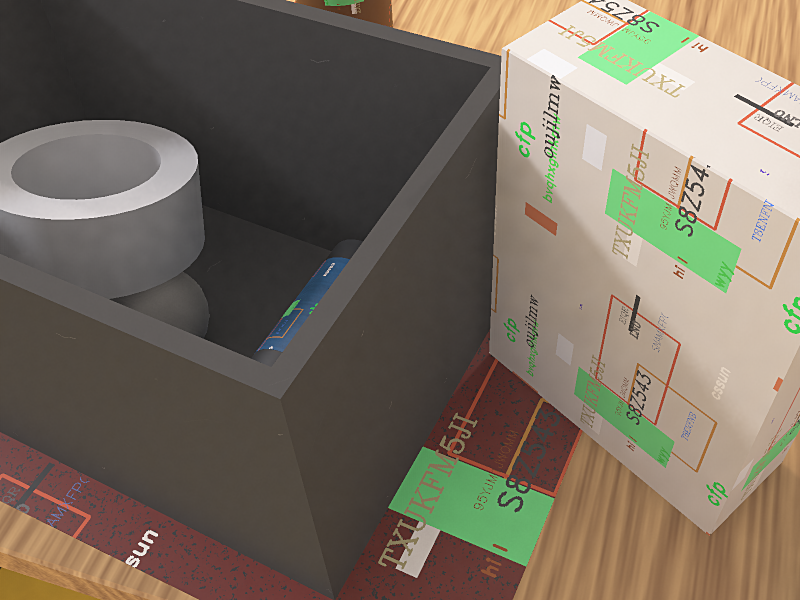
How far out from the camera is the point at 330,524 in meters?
0.387

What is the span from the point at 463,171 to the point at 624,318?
94mm

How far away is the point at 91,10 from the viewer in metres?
0.511

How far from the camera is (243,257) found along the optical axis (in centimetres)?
56.9

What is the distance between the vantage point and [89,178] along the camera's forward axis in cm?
52.9

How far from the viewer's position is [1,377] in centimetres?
42.6

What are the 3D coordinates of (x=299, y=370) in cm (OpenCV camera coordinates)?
(-3.4, 2.4, 30.6)

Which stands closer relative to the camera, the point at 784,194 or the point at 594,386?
the point at 784,194

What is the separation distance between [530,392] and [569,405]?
28 mm

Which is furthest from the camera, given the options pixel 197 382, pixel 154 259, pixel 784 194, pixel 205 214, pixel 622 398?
pixel 205 214

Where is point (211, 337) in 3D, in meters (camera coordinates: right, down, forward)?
(-0.109, 0.022, 0.530)

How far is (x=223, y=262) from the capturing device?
567 mm

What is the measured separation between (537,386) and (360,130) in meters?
0.165

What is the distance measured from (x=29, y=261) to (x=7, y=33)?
147 mm

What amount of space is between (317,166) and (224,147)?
6.7cm

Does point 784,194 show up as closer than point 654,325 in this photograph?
Yes

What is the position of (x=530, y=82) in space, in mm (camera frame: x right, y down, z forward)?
(51, -85, 358)

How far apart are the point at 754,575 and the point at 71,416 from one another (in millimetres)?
325

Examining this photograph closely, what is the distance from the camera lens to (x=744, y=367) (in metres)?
0.352

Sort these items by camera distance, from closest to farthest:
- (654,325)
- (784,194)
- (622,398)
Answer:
(784,194)
(654,325)
(622,398)

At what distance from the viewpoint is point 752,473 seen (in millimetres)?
418

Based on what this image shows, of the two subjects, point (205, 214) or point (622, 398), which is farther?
point (205, 214)

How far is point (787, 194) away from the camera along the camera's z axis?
30.0cm
